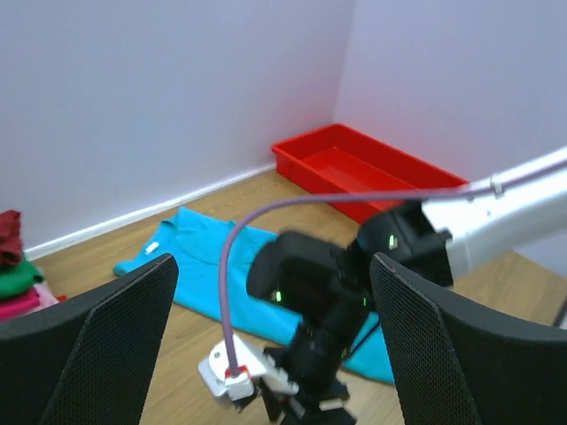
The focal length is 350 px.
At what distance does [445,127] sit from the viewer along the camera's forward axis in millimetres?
854

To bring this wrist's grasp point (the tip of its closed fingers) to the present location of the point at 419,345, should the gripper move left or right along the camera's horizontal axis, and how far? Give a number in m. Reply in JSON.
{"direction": "right", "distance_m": 0.043}

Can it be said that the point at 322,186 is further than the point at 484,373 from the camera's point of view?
Yes

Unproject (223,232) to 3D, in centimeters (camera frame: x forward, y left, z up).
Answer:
(72.5, 13.0, -3.3)

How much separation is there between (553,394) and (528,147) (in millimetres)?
858

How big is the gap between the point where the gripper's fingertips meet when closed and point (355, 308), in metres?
0.179

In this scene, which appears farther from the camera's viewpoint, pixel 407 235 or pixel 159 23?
pixel 159 23

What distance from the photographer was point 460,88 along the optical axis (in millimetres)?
796

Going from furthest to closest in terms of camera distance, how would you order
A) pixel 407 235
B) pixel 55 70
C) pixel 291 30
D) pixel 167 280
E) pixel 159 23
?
pixel 291 30
pixel 159 23
pixel 55 70
pixel 407 235
pixel 167 280

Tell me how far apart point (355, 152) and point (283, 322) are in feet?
2.132

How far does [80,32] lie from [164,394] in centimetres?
55.7

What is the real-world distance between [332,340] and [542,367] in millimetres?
285

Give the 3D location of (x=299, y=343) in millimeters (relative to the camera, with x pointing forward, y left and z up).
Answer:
(335, -14, -123)

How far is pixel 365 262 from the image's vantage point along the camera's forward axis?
319 millimetres

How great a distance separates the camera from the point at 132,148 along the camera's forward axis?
69.1cm

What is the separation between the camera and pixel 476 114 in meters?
0.792

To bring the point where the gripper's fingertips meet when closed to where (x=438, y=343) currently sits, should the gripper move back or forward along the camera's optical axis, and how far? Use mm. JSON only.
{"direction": "back", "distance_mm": 67}

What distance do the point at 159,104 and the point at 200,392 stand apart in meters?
0.525

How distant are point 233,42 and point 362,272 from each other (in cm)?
60.2

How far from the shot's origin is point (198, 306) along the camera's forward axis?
22.72 inches

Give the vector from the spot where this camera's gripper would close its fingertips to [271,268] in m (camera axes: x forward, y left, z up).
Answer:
(0.145, 0.006, -0.025)

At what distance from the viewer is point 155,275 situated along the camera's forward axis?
0.125m

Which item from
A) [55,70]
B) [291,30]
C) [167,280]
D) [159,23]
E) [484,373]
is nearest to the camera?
[484,373]

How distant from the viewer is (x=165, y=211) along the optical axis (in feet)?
2.561

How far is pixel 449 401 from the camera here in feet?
0.253

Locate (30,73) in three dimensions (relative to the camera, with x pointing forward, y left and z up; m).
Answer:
(0.521, 0.388, 0.217)

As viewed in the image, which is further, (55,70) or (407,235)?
(55,70)
